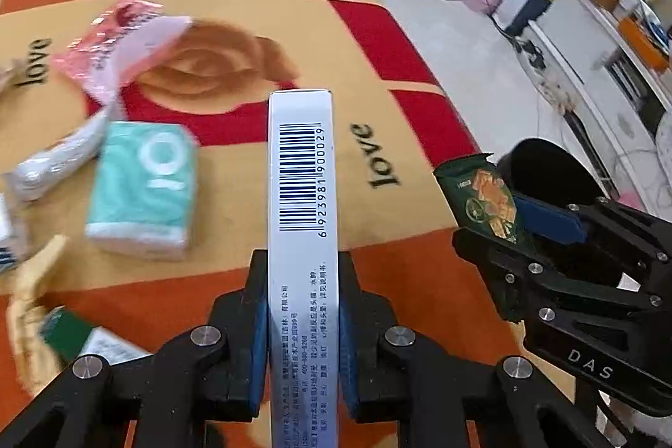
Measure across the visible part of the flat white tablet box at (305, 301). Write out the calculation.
Actual size ≈ 1.8 cm
Edge pixels: (267, 302), (339, 301)
Size in pixels = √((339 − 267)² + (302 − 301)²) = 72 px
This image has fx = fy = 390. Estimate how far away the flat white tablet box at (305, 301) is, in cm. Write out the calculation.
Depth = focal length × actual size / size in pixels = 390 × 1.8 / 72 = 9.8 cm
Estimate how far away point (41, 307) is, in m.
0.149
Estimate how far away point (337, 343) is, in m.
0.091
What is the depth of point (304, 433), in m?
0.084
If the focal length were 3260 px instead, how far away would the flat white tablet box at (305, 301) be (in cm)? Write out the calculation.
Depth = focal length × actual size / size in pixels = 3260 × 1.8 / 72 = 81.5 cm
